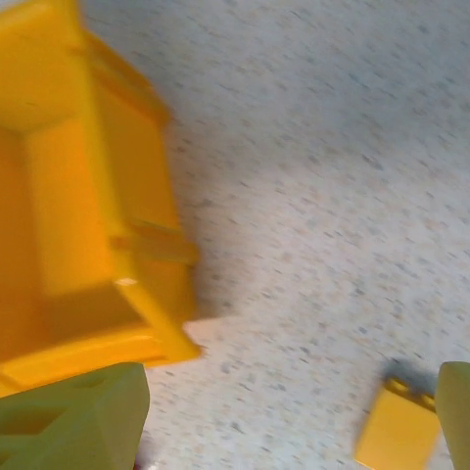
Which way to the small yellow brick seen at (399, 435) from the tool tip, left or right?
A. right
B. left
A.
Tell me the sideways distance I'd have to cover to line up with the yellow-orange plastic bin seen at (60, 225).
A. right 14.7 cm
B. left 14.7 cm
B.
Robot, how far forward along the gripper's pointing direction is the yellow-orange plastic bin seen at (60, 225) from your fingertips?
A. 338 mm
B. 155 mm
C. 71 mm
B.
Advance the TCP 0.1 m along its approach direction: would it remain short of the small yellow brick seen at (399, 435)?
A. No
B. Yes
A.
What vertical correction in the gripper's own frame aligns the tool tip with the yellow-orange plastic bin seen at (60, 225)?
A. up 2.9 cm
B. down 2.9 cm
B.
